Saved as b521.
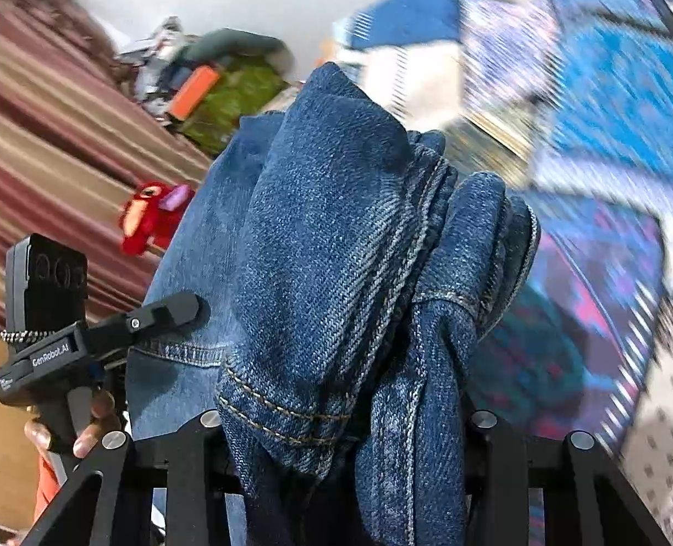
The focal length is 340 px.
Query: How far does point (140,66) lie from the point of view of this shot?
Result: Around 140 centimeters
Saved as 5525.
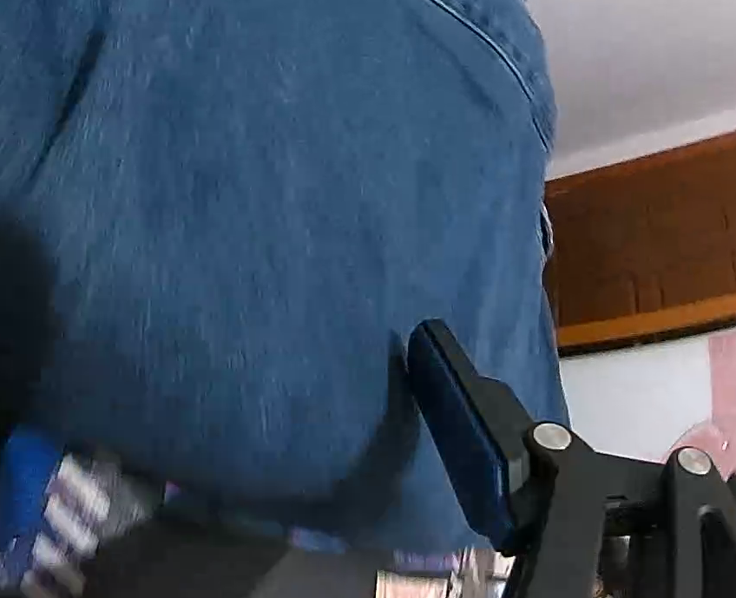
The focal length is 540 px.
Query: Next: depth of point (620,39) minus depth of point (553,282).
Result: Around -46 centimeters
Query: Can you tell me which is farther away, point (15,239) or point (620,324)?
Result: Point (620,324)
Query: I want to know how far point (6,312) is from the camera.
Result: Around 7 centimeters
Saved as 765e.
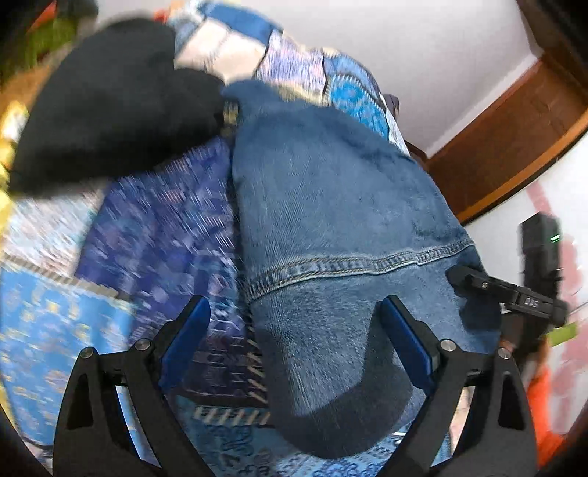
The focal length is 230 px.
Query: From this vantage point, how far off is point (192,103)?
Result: Around 19 centimeters
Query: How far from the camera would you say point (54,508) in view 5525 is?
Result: Around 9 centimeters
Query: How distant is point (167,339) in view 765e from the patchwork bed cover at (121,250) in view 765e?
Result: Around 15 centimeters
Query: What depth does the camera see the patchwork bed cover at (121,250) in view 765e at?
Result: Around 17 centimeters
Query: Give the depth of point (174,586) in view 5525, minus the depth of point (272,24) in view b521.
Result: -118 centimeters
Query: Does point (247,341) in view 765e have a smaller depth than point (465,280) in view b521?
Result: No
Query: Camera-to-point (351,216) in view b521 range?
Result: Around 9 centimeters
